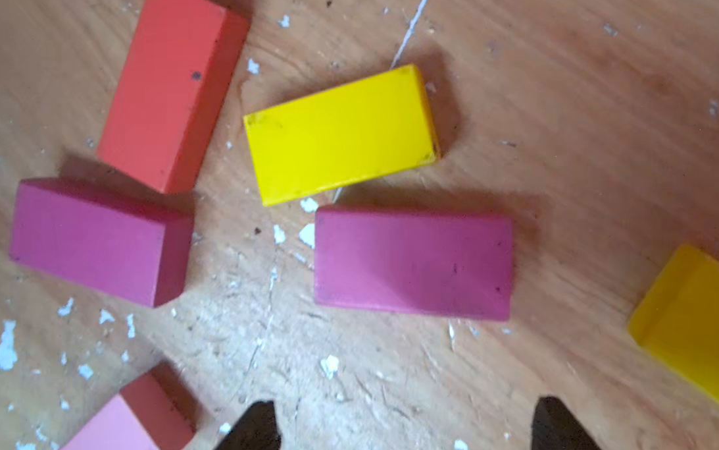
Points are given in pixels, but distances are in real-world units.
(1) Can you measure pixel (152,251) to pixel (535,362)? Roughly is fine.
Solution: Around 13 cm
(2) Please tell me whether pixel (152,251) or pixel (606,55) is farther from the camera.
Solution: Pixel (152,251)
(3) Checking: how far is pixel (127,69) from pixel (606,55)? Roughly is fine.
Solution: Around 16 cm
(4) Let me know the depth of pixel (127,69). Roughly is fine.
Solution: Around 16 cm
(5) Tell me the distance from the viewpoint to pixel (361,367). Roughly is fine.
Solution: Around 16 cm
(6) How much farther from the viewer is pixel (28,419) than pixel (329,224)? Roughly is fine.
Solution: Around 7 cm
